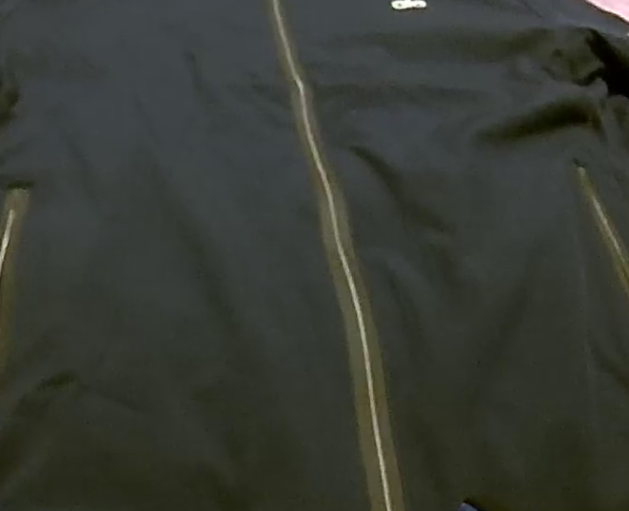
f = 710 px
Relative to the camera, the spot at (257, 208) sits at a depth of 398 mm.
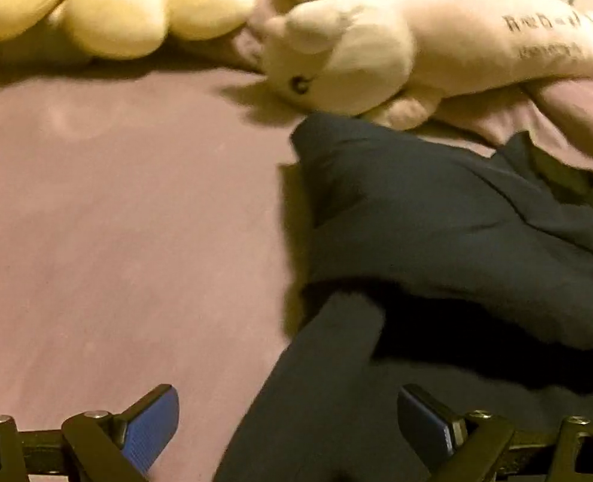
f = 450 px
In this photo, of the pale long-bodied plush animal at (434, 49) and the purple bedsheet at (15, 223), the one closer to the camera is the purple bedsheet.
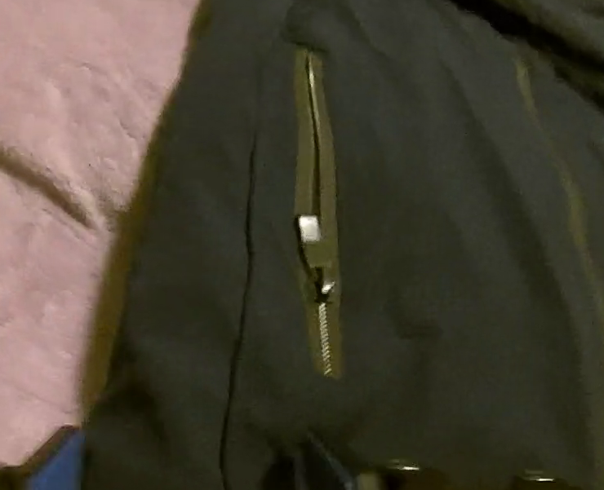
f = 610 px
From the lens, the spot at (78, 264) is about 191 mm away.
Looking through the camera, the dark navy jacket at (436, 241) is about 253 mm away.
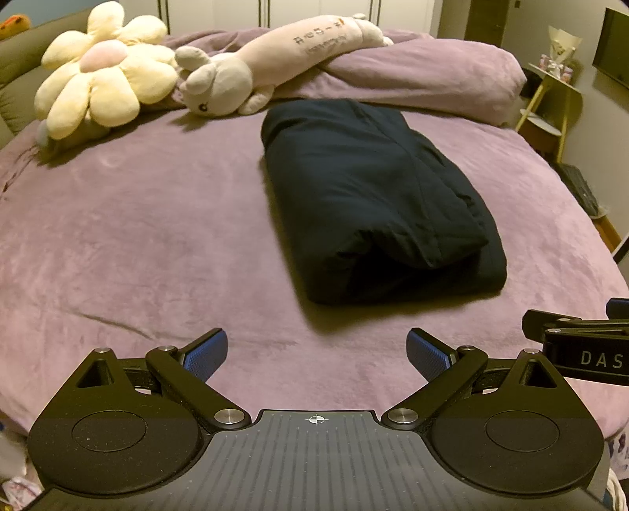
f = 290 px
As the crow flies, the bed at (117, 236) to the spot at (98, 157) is 351 mm.
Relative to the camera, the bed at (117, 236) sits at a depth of 375 mm.
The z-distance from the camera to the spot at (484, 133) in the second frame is 568 mm.
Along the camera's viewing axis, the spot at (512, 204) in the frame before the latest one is 303 mm out.
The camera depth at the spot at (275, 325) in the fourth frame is 291 mm.
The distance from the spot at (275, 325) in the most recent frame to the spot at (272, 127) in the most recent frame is 291 mm.
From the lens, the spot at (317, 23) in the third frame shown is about 296 mm away.
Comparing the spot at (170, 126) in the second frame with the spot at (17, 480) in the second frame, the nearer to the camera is the spot at (17, 480) in the second frame.
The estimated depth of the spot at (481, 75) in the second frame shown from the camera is 518 mm.
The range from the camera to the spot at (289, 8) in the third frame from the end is 468 mm.
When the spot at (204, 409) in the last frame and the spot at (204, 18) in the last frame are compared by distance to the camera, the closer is the spot at (204, 409) in the last frame.
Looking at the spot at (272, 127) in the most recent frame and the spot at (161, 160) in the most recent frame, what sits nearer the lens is the spot at (272, 127) in the most recent frame.
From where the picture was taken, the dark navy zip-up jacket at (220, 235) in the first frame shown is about 379 mm away.
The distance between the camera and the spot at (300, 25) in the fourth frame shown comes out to 602 mm.
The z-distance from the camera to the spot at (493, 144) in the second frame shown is 578 mm.
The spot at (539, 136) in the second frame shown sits 547 mm from the camera.
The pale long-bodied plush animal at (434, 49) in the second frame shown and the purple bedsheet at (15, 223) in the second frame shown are 478 mm apart.
